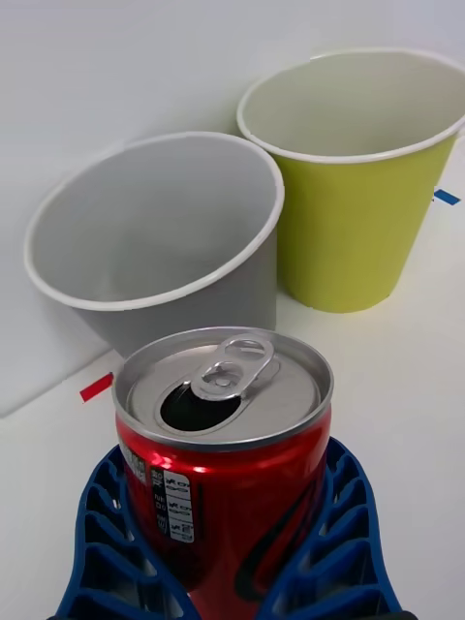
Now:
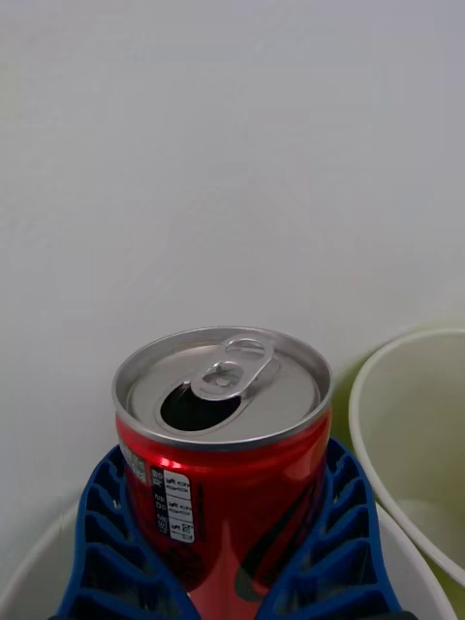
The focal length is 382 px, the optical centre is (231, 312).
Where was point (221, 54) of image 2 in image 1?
out of view
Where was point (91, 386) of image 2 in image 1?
[54, 85]
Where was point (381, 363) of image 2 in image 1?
[267, 86]
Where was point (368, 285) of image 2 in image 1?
[242, 13]
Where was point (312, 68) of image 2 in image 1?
out of view
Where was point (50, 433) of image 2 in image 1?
[38, 122]
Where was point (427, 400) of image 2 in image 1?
[316, 125]
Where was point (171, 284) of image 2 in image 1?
[88, 3]
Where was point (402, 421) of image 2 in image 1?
[300, 145]
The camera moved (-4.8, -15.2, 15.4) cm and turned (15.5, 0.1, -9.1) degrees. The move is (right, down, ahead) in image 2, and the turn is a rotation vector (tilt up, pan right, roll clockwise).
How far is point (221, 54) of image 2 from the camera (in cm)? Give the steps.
Same point in image 1: out of view, so can't triangulate
Estimated depth ≈ 16.6 cm
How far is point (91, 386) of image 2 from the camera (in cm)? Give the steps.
Same point in image 1: (54, 85)
Lens distortion: small
With the camera's turn undone = (54, 85) rotated by (-15.5, -0.1, 9.1) degrees = (100, 186)
Parallax in y = 186 − 386 = -200 px
Pixels from centre = 186 − 312 = -126 px
Depth = (focal length × move down − pixels from centre × move ahead) / parallax = (382 × (-15.2) − (-126) × 15.4) / (-200) = (-5806.4 − (-1940.4)) / (-200) = -3866 / (-200) = 19.3 cm
